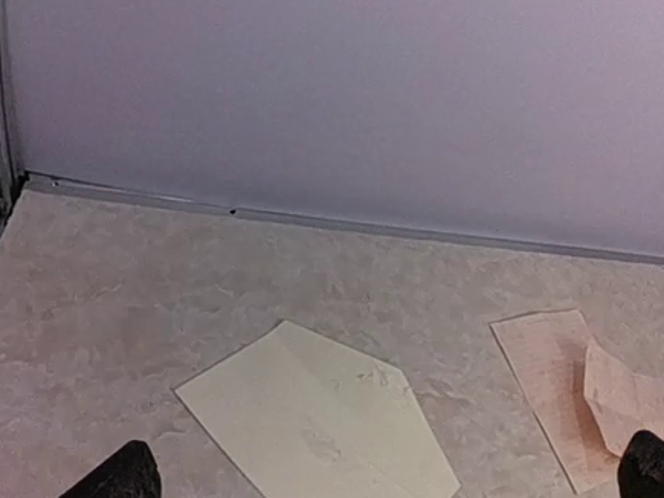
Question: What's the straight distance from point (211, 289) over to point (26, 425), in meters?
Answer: Somewhere around 0.219 m.

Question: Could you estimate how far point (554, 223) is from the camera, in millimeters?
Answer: It's about 690 mm away.

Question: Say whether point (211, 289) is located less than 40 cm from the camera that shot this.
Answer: No

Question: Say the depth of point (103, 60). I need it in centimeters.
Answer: Around 46.6 cm.

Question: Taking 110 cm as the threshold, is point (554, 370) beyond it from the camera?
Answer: No

